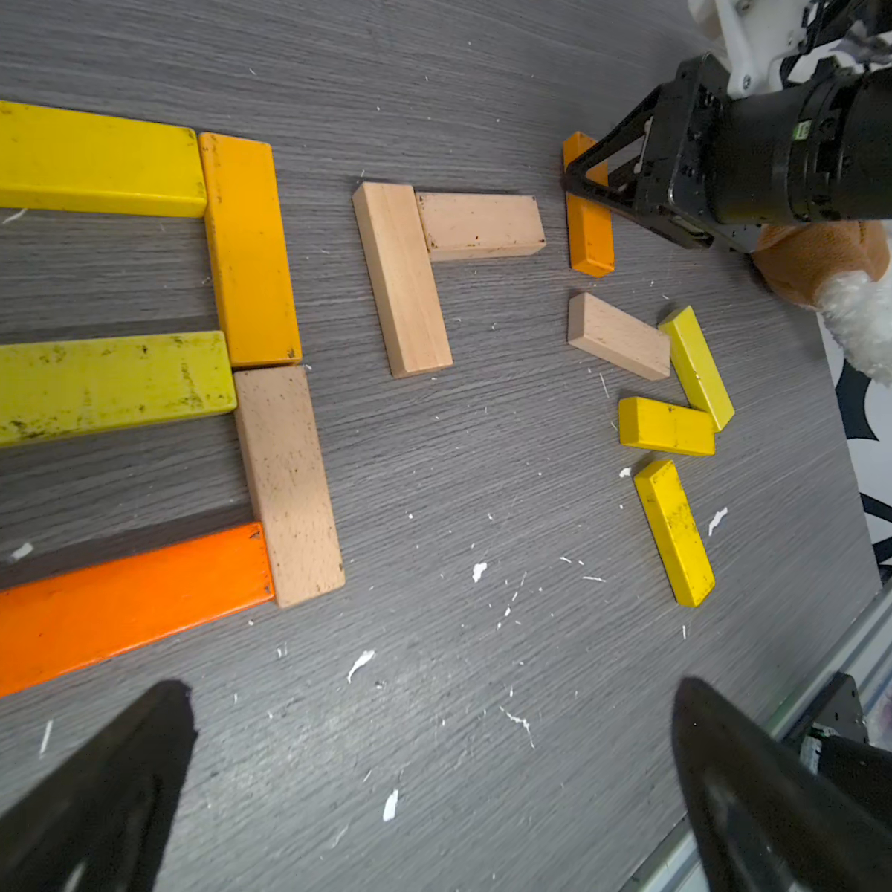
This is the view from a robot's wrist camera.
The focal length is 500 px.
1 centimeter of clearance, enough for the long tan block seen at (388, 215)? Answer yes or no.
no
Before I go further, how long is the long tan block seen at (388, 215) in cm?
9.0 centimeters
So how far is the long tan block seen at (388, 215) from the orange plank seen at (51, 627) in cm?
20.7 centimeters
